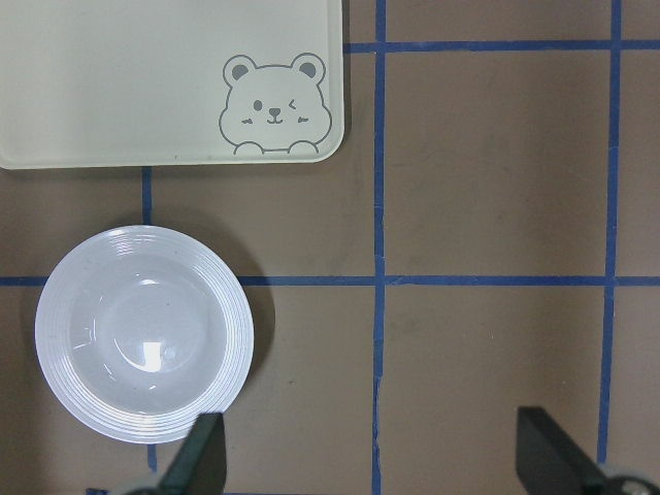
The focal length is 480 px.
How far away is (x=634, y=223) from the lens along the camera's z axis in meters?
0.488

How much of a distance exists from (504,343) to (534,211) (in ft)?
0.460

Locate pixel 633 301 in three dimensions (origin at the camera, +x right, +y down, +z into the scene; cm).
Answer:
(31.1, 5.6, 49.4)

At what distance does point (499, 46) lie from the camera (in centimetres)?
48.2

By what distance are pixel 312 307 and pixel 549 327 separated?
0.247 meters

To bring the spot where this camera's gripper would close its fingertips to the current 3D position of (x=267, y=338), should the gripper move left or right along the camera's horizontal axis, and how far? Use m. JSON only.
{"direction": "left", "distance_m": 0.080}

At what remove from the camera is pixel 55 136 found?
1.647 feet

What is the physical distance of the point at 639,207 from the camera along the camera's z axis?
1.599 ft

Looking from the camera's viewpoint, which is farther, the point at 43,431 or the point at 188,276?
the point at 43,431

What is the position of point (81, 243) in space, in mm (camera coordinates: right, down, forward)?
(-248, -4, 475)

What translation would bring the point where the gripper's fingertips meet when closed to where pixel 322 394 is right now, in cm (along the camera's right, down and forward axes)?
(-2.2, 9.9, 35.1)

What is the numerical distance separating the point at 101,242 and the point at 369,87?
0.311 m

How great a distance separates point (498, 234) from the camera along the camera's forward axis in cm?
49.4

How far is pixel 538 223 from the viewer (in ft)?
1.614

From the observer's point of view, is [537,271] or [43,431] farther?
[43,431]

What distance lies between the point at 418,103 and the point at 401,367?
274 millimetres

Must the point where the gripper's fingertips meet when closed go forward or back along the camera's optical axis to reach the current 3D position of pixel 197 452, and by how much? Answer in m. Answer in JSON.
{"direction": "back", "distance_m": 0.039}

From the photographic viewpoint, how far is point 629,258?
0.491 meters

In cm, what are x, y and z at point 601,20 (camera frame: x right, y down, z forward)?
(27.0, -22.8, 47.7)

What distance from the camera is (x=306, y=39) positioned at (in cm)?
48.6

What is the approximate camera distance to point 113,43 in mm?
493

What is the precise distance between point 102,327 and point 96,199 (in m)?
0.135

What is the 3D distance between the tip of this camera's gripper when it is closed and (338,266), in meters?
0.344

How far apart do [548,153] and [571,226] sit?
79 millimetres
